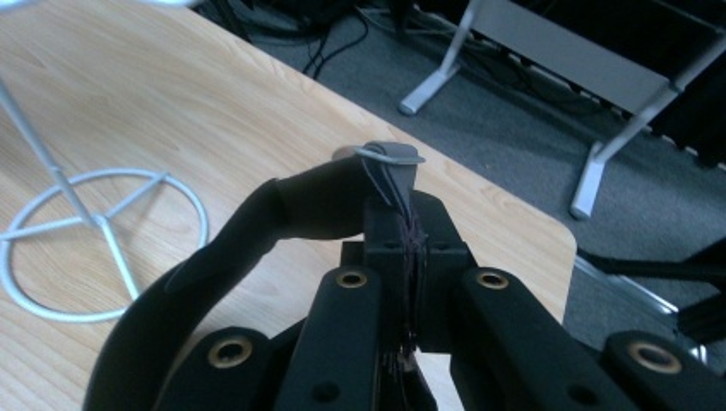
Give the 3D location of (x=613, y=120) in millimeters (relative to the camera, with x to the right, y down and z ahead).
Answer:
(1218, -408, 1789)

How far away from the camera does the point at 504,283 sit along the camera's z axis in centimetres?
7.2

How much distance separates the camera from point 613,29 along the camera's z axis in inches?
57.22

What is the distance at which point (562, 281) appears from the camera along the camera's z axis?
369 mm

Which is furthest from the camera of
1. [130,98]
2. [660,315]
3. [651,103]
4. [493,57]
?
[493,57]

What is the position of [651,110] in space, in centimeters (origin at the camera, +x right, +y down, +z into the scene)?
(102.3, -33.5, 130.7)

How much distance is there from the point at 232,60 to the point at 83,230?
26.4 cm

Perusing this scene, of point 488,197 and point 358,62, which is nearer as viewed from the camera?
point 488,197

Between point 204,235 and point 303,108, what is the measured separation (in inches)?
7.71

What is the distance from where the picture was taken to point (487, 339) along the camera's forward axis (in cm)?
6.1

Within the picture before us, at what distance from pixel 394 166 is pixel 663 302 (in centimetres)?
142.4

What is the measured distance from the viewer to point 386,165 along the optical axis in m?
0.115

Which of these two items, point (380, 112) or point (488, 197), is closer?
point (488, 197)

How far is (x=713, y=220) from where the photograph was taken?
4.933 feet

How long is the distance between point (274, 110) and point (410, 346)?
380 millimetres

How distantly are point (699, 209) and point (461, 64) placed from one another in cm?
117.8

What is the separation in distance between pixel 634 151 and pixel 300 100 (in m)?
1.799

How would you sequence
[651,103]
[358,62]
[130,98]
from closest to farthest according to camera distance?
[130,98] < [651,103] < [358,62]

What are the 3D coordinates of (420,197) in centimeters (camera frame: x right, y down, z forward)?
(1.8, -0.2, 11.3)

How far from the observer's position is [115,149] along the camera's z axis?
0.340 m

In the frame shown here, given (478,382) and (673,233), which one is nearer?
(478,382)

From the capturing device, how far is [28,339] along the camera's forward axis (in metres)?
0.239

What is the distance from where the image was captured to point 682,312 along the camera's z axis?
3.720ft
